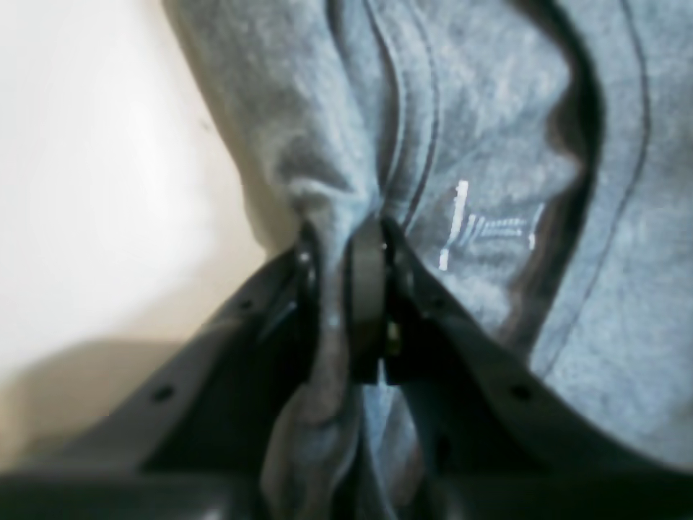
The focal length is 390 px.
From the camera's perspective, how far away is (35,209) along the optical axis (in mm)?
91

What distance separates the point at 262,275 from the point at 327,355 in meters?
0.03

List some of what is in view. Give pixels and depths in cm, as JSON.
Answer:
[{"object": "small light label", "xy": [491, 235], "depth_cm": 12.6}]

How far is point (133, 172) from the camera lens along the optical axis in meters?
0.10

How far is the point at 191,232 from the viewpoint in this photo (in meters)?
0.11

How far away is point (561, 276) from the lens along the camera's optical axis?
13.5 centimetres

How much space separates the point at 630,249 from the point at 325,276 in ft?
0.39

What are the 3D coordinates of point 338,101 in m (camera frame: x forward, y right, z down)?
(0.100, -0.002, -0.040)

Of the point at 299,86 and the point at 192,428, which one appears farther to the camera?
the point at 299,86

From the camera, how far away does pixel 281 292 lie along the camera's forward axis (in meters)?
0.09

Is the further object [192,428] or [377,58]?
[377,58]

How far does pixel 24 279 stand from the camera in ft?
0.30

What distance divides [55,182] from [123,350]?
0.04 metres

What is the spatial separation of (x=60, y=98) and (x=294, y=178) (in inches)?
2.23

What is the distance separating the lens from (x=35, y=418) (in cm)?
9.8

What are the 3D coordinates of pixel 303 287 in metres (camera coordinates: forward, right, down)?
(0.092, -0.010, 0.006)

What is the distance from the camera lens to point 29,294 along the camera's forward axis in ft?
0.30

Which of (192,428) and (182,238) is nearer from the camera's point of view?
(192,428)
